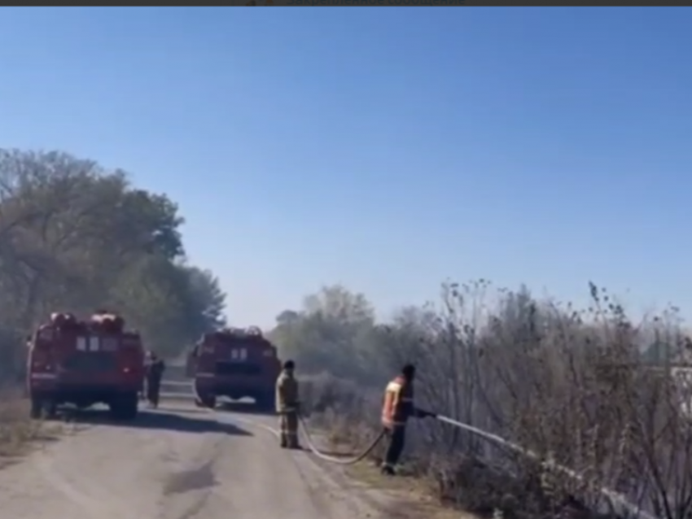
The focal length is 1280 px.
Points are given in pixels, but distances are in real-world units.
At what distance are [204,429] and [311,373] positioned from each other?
35.3m

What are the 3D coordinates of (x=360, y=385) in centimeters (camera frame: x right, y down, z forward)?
(55, 485, 4925)

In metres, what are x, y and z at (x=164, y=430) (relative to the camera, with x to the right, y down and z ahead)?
(-4.01, 3.78, 28.19)

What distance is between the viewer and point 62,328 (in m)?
31.3

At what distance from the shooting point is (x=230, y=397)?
41.2 m

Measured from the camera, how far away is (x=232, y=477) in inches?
766

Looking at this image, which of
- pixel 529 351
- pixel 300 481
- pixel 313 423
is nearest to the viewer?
pixel 529 351

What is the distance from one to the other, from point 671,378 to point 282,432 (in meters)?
13.6

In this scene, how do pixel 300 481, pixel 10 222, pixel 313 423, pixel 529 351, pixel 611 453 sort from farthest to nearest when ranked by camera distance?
pixel 10 222, pixel 313 423, pixel 300 481, pixel 529 351, pixel 611 453

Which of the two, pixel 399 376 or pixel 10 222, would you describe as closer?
pixel 399 376

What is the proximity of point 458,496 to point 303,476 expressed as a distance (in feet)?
13.6

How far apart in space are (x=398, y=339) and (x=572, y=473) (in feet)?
37.0

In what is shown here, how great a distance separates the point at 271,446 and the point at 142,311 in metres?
48.4

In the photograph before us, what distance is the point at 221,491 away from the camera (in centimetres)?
1786

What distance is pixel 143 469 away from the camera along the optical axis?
2009 centimetres

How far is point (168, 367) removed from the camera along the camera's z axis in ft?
236

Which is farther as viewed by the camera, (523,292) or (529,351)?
(523,292)

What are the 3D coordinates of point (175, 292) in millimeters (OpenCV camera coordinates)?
(-10544, 2038, 79000)

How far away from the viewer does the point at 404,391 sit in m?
19.5

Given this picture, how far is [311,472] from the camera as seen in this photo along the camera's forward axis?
20.6m

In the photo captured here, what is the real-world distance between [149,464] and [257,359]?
19.8 meters

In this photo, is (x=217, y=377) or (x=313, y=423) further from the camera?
(x=217, y=377)

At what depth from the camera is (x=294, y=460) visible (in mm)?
22453
